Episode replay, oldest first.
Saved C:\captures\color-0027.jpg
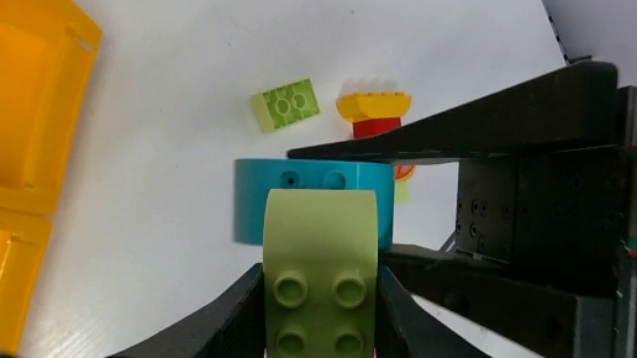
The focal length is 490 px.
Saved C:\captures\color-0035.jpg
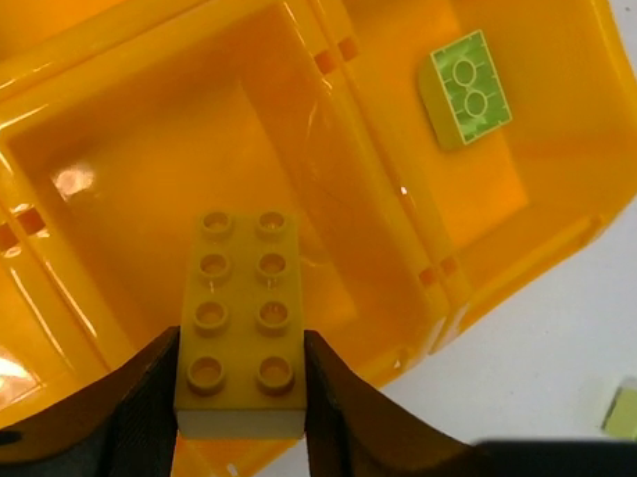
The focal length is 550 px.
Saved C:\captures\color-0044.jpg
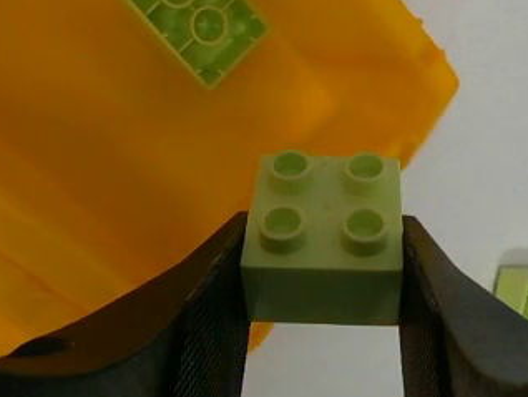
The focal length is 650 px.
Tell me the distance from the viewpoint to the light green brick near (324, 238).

roughly 5.1 inches

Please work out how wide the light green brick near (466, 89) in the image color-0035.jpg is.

roughly 1.5 inches

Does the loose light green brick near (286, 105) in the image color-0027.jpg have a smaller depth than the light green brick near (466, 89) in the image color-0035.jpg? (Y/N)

N

